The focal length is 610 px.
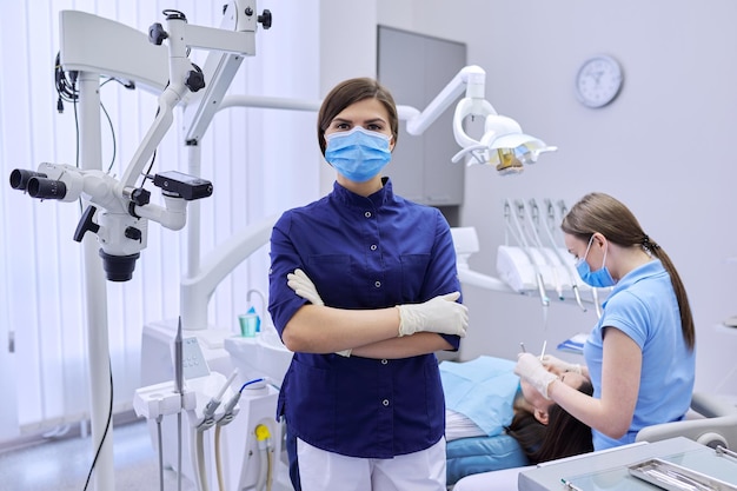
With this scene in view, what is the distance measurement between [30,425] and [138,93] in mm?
1512

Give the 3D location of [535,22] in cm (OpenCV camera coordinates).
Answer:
(94, -125, 346)

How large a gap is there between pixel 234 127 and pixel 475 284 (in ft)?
5.08

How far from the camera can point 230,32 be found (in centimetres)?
121

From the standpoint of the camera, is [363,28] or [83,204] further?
[363,28]

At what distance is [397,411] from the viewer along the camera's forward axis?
1228 millimetres

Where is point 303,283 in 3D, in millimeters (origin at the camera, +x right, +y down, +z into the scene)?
(-127, 73, 1197)

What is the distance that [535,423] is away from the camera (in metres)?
1.90

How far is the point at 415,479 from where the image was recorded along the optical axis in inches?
48.9

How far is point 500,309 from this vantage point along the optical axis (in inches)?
149

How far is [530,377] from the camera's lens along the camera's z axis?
165cm

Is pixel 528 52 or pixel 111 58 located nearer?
pixel 111 58

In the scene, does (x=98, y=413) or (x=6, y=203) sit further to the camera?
(x=6, y=203)

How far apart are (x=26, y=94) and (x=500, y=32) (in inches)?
100

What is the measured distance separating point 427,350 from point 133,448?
202cm

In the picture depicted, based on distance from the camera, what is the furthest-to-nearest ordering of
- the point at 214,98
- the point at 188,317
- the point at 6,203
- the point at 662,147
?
the point at 662,147, the point at 6,203, the point at 188,317, the point at 214,98

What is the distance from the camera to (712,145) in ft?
9.05

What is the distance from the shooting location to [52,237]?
2.59 meters

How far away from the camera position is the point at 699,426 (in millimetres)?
1395

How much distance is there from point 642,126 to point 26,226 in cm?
283

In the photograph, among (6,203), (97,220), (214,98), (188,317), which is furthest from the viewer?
(6,203)

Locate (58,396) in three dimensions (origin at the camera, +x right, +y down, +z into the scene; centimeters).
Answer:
(-135, 66, 267)

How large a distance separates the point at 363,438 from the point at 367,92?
699mm
